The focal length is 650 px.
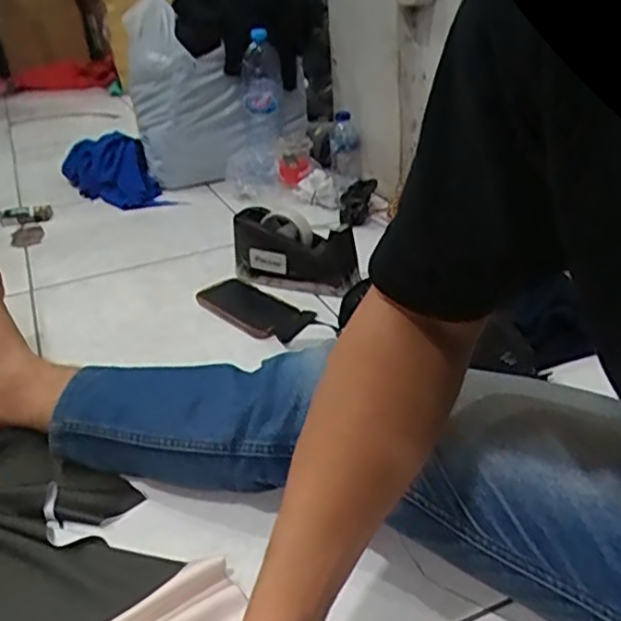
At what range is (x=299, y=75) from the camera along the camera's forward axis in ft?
4.558

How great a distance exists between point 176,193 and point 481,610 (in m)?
1.053

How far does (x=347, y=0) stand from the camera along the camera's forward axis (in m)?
1.194

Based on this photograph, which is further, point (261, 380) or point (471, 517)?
point (261, 380)

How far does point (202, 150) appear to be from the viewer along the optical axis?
1.343 metres

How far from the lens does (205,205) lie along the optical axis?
132.2 centimetres

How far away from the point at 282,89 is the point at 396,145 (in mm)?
295

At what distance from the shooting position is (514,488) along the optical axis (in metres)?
0.454

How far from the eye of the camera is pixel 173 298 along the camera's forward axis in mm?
981

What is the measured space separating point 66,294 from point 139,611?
618 millimetres

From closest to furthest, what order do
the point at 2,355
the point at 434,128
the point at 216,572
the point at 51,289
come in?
the point at 434,128
the point at 216,572
the point at 2,355
the point at 51,289

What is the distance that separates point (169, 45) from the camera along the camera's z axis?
124.7cm

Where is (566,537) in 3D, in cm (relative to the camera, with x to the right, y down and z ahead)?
(17.1, 15.1, 43.2)

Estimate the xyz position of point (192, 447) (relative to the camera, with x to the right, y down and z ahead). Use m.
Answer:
(-0.107, 0.125, 0.588)

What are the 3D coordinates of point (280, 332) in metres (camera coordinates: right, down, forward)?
(-0.040, 0.029, 0.866)

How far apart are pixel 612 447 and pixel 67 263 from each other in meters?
0.945

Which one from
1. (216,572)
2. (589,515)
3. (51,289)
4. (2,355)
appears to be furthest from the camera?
(51,289)

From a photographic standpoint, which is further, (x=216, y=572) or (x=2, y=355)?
(x=2, y=355)

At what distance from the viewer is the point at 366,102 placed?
4.001 feet

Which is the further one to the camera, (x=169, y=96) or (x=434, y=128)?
(x=169, y=96)

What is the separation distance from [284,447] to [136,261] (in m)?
0.693

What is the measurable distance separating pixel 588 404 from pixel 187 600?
0.347 metres

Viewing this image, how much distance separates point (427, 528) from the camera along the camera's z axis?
0.482 m
